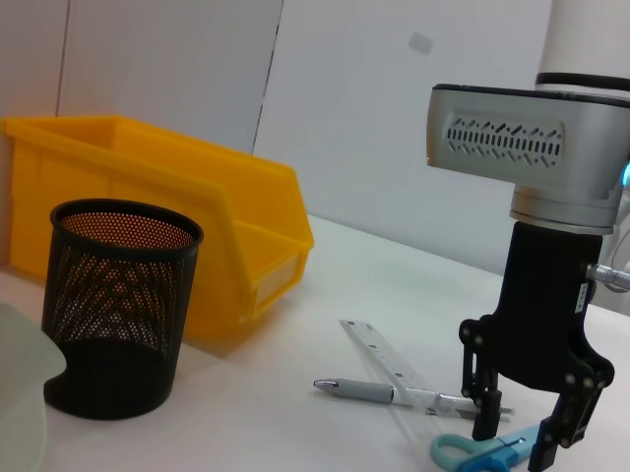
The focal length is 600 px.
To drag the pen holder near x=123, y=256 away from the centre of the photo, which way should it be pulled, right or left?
left
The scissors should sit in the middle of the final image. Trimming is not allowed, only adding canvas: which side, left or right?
right
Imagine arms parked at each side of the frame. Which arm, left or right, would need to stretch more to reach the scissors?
left
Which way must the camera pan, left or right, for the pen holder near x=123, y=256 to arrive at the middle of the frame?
left
